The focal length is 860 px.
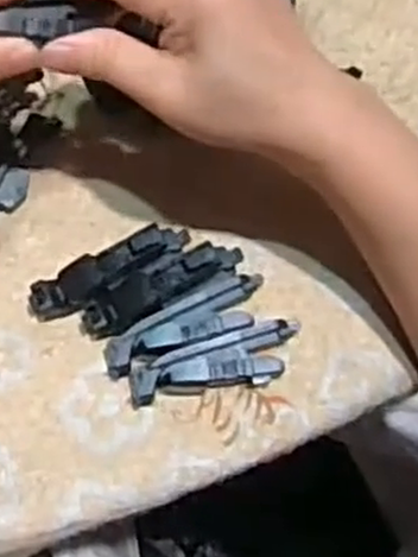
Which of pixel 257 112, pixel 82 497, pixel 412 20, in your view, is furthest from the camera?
pixel 412 20

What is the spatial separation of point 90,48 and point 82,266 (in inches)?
4.04

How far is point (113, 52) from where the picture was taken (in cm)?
32.5

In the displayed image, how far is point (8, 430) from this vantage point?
14.57 inches

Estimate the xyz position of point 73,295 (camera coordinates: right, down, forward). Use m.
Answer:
(-0.060, 0.007, 0.383)

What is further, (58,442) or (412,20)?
(412,20)

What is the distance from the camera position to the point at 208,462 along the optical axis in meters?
0.369

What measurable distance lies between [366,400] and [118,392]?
108 mm

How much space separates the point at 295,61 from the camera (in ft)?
1.030

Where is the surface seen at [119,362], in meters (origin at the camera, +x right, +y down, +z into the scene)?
(-0.038, 0.036, 0.372)

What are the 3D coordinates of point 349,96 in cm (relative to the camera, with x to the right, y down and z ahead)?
(5.4, -6.9, 32.7)

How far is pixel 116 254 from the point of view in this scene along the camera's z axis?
1.266 feet

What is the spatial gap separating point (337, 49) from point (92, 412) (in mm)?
224

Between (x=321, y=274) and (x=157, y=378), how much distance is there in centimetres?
9.2

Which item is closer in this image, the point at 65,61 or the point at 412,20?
the point at 65,61

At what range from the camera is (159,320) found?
378 millimetres

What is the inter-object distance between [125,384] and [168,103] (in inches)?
5.09

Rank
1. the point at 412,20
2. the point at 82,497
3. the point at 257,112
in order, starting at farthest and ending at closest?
1. the point at 412,20
2. the point at 82,497
3. the point at 257,112

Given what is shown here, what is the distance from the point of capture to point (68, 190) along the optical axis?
0.412 m

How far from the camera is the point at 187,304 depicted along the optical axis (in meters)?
0.379

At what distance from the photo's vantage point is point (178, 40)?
12.20 inches

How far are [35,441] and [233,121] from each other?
0.159m

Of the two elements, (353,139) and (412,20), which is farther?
(412,20)
